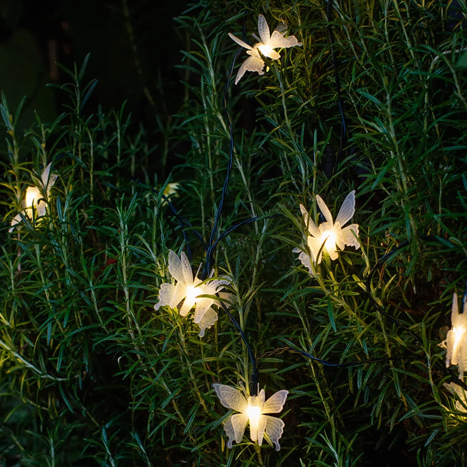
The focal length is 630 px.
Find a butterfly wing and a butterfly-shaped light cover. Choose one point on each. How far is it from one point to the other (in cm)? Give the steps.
Butterfly wing: pixel (230, 397), depth ≈ 48.5 cm
Butterfly-shaped light cover: pixel (190, 293), depth ≈ 51.4 cm
Gap in the image plane ≈ 8.5 cm
Depth gap = 51.4 - 48.5 = 2.9 cm
Straight-line distance = sqrt(gap in the image plane^2 + depth gap^2) = sqrt(8.5^2 + 2.9^2) = 9.0 cm
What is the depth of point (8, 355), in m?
0.63
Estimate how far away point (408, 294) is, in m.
0.53
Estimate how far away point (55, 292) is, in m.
0.62
